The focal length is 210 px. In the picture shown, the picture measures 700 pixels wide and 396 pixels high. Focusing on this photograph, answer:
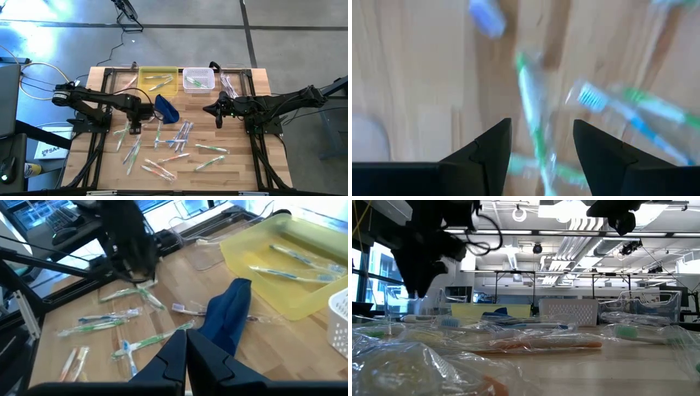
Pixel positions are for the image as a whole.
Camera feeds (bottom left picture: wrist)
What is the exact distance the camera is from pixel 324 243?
1.491 feet

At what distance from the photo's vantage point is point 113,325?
20.22 inches

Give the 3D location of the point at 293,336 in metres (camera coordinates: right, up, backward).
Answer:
(0.205, -0.066, -0.359)

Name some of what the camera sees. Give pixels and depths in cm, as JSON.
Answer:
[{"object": "blue pouch", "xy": [229, 316], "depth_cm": 38.8}]

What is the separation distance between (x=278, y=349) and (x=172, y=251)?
1.470ft

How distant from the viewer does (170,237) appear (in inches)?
28.35

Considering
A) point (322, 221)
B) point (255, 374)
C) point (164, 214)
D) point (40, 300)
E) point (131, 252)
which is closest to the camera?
point (255, 374)

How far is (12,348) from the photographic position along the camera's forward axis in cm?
100.0

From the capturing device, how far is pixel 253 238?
1.780 feet

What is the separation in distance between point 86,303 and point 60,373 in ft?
0.764

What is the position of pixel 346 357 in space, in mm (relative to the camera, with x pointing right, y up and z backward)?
(250, -87, -306)

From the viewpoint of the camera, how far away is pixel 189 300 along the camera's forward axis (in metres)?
0.501

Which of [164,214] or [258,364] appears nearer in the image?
[258,364]

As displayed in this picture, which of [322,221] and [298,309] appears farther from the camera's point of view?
[322,221]

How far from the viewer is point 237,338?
1.202ft

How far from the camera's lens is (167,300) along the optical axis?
0.523 metres

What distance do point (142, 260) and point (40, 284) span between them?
308.3 centimetres

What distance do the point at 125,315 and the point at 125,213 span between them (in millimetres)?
283
